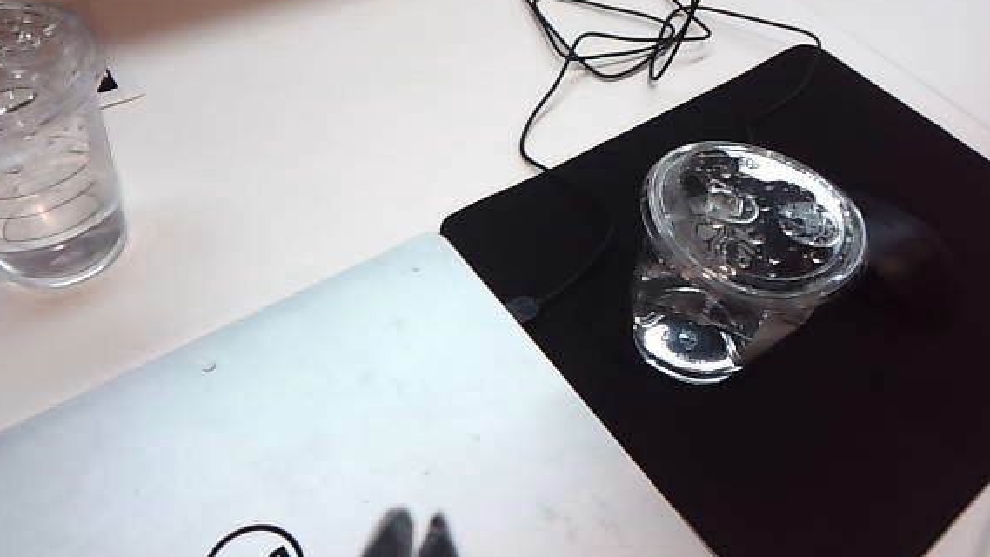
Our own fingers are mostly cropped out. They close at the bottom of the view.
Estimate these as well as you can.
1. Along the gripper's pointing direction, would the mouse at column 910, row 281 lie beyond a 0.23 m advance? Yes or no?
Yes
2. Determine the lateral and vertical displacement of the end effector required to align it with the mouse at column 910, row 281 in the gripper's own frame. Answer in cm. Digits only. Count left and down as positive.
-24.1, 16.4
